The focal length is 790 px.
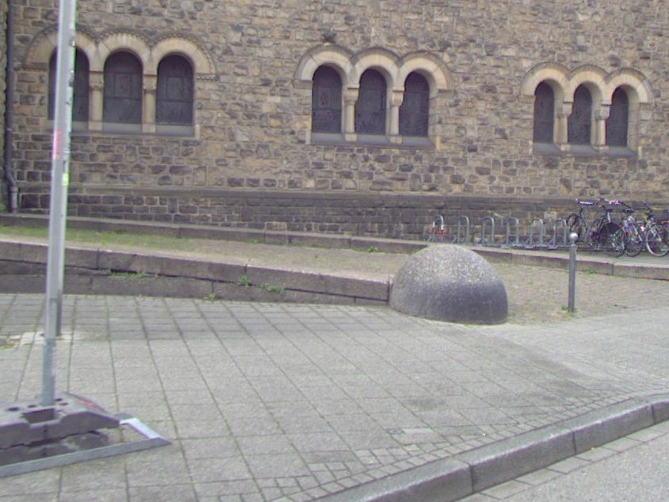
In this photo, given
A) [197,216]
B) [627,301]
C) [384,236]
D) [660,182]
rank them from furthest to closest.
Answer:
1. [660,182]
2. [197,216]
3. [384,236]
4. [627,301]

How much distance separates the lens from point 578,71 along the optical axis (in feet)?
59.7

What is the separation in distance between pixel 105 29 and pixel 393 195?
676cm

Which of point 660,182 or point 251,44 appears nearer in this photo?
point 251,44

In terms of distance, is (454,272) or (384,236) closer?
(454,272)

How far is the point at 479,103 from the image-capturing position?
1753 centimetres

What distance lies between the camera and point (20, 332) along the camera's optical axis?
257 inches

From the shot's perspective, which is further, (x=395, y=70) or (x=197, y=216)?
(x=395, y=70)

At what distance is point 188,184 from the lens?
15751 mm

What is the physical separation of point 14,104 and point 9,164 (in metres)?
1.12

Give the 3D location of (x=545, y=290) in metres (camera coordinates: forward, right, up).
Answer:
(10.89, 2.88, -0.51)

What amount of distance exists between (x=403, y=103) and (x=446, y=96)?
3.15ft

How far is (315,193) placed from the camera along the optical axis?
16442 millimetres

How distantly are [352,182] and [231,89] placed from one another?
3.16m

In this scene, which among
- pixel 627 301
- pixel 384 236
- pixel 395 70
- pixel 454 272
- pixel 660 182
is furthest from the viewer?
pixel 660 182

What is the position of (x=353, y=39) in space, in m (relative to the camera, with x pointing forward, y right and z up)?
(16.53, 0.41, 4.33)

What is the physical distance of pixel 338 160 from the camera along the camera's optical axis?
54.7 ft

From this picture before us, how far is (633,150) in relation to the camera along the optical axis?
1889cm

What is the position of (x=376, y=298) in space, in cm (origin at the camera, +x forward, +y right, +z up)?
(871, 46, -50)

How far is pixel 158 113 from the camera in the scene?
52.0ft

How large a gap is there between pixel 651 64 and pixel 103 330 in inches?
633

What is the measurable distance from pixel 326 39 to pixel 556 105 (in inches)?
232

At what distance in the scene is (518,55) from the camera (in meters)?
17.7
